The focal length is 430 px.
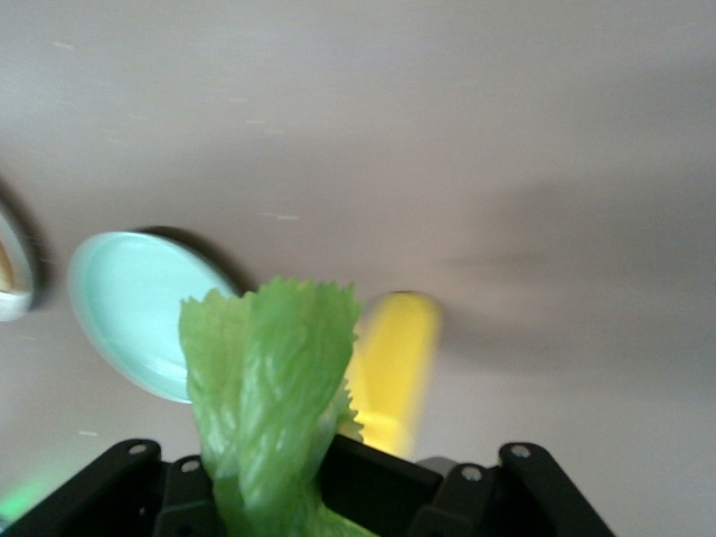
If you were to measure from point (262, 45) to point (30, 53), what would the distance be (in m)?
0.22

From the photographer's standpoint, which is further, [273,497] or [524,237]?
[524,237]

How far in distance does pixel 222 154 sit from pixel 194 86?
0.05 m

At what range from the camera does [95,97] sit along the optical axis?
0.36 m

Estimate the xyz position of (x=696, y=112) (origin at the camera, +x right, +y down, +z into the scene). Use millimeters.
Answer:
(192, -90, 245)

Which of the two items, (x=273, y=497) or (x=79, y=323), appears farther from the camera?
(x=79, y=323)

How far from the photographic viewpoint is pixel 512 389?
368mm

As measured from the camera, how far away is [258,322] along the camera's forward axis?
4.52 inches

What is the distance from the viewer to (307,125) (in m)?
0.32

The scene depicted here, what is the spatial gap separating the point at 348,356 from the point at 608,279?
0.25m

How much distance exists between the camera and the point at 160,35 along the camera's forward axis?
318mm

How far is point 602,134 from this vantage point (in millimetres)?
264

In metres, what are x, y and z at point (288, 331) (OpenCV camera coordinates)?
(-0.019, 0.016, 0.113)

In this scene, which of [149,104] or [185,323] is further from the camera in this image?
[149,104]

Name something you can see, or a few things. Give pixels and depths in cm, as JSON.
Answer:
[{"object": "lettuce", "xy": [269, 379], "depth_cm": 10.8}]

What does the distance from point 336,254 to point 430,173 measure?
0.338ft

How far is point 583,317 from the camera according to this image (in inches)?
12.56

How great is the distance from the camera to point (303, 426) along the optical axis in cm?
10.8
